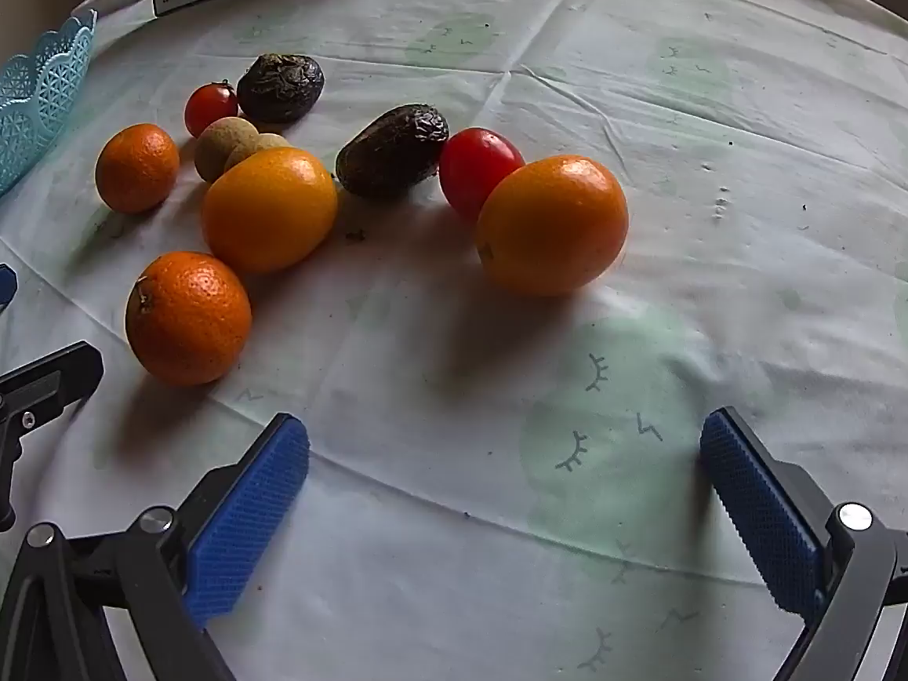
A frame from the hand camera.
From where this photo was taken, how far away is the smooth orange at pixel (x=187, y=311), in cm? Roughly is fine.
That's 10 cm.

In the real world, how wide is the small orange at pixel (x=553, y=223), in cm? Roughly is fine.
About 4 cm across.

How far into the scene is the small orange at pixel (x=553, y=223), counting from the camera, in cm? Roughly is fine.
Estimated at 11 cm.

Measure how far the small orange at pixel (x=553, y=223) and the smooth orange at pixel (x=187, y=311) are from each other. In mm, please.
About 95 mm, straight-line.

